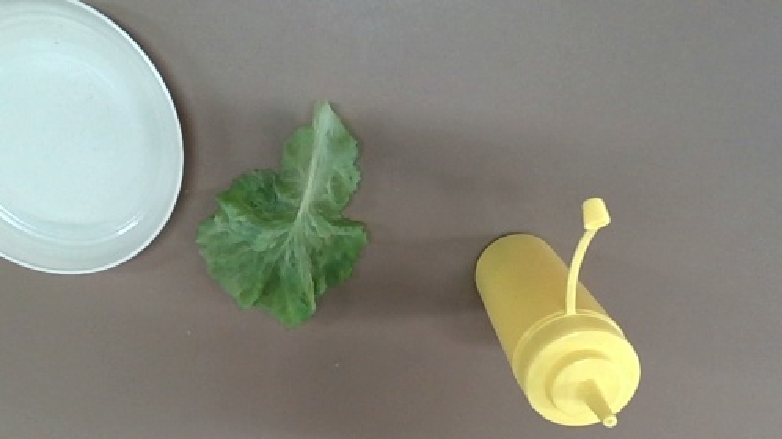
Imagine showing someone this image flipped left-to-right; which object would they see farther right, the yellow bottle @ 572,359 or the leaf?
the leaf
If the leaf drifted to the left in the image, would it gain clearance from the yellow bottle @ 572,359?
yes
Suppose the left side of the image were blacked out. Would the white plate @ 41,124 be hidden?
yes
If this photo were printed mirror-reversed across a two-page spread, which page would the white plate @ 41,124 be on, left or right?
right
